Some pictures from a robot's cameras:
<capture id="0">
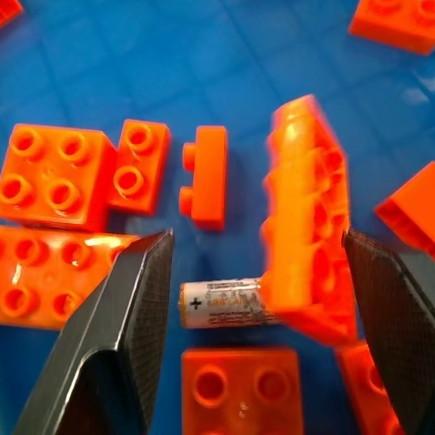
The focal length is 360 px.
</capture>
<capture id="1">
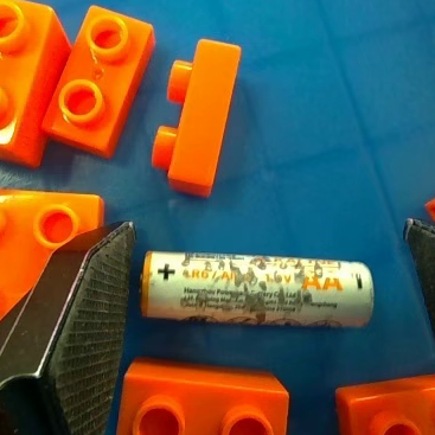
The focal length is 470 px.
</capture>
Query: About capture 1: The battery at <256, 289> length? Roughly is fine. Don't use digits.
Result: Five centimetres.
